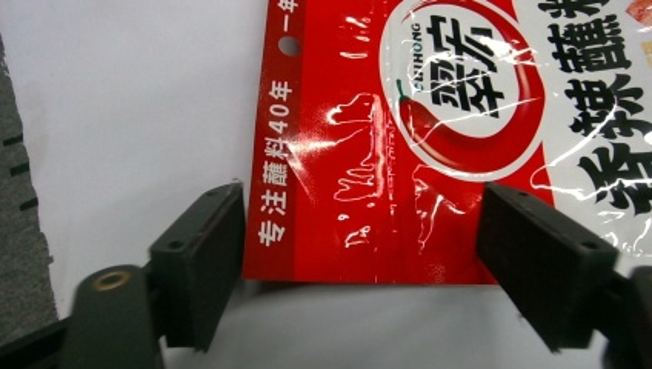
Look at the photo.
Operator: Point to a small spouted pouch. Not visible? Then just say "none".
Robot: none
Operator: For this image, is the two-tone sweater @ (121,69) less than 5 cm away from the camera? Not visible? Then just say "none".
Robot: none
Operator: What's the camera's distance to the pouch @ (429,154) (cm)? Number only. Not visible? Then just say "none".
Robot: 11.5
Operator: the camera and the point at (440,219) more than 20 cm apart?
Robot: no
